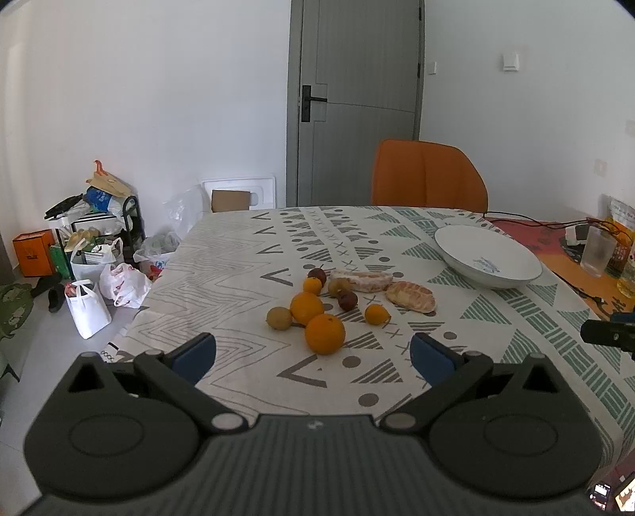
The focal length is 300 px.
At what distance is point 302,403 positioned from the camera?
23.9 centimetres

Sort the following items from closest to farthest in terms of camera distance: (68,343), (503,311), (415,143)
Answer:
(503,311), (415,143), (68,343)

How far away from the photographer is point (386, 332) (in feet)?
1.07

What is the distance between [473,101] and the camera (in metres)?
1.21

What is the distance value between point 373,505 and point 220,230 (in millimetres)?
578

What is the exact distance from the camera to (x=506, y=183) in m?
1.11

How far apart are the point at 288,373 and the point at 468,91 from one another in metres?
1.64

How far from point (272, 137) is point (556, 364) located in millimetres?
1782

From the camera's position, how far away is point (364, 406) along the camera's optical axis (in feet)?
0.78

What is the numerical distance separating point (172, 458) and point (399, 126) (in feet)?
6.77

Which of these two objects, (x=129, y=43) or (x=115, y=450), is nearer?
(x=115, y=450)

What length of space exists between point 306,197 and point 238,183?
1.496 feet

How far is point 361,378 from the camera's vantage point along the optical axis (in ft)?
0.87

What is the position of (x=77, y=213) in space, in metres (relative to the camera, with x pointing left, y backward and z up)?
(1.560, -1.442, 0.338)

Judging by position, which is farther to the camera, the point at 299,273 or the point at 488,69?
the point at 488,69

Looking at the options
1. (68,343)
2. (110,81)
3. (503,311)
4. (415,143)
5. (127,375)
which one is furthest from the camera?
(110,81)

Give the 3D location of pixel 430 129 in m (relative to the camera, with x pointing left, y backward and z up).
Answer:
(-0.740, -1.674, 0.882)

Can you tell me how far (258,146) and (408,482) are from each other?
1.87m

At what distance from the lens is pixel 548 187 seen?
34.20 inches

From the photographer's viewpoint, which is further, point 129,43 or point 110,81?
point 110,81

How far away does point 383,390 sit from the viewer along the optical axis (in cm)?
25.2

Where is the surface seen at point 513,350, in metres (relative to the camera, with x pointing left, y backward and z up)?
(-0.238, -0.288, -0.103)

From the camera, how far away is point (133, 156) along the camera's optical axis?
5.085 ft
